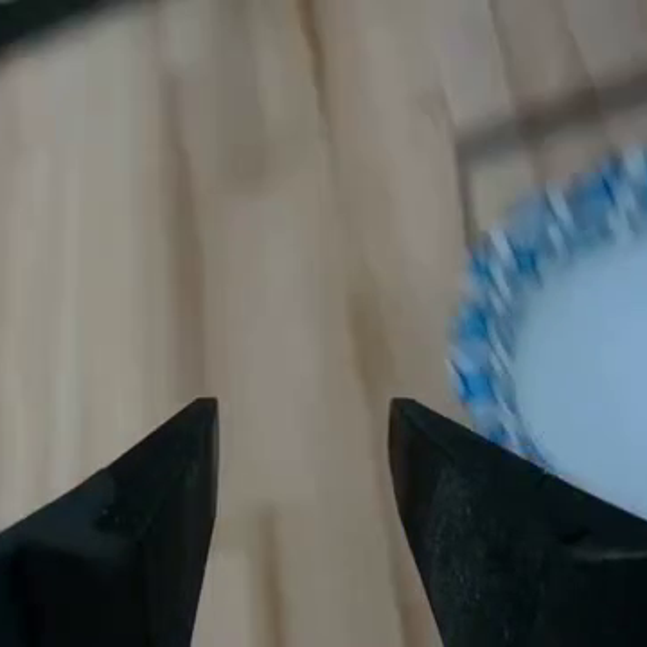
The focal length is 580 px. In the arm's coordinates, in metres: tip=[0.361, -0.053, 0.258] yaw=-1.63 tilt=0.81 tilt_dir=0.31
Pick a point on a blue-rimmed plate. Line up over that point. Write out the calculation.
Blue-rimmed plate: pixel (642, 353)
Going straight down, the gripper lands at: (445, 526)
Gap right in the picture ≈ 0.103 m
Gap up in the picture ≈ 0.067 m
Picture right, in the arm's axes = (cos(yaw), sin(yaw)) = (cos(-1.63), sin(-1.63)) = (-0.059, -0.998)
Picture up, in the arm's axes = (-sin(yaw), cos(yaw)) = (0.998, -0.059)
Move = gap right × picture right + gap up × picture up = 0.103 × (-0.059, -0.998) + 0.067 × (0.998, -0.059) = (0.061, -0.107) m
Target = tip + move = (0.361, -0.053) + (0.061, -0.107) = (0.422, -0.160) m
Length of the move = √(0.061² + (-0.107)²) = 0.123 m
Already lined up (within 0.02 m)? 0.123 ≥ 0.02, so no
